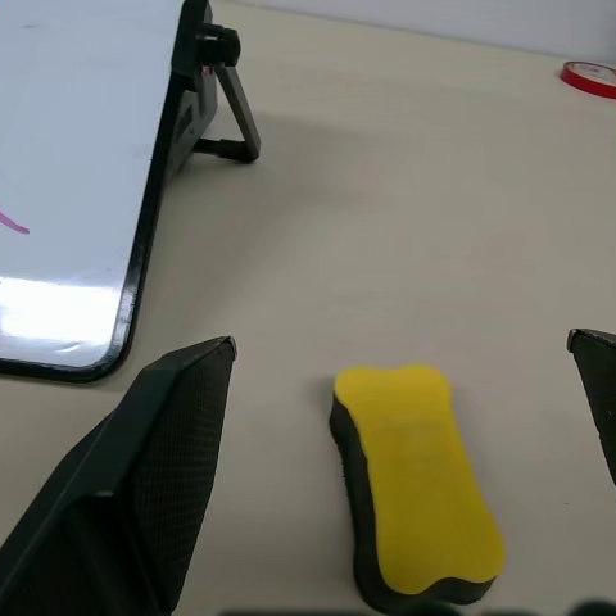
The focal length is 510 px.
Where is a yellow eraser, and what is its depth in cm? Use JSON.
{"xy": [427, 535], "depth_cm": 14.0}
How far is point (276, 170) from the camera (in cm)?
29.9
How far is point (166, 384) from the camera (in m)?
0.07
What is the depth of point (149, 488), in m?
0.06
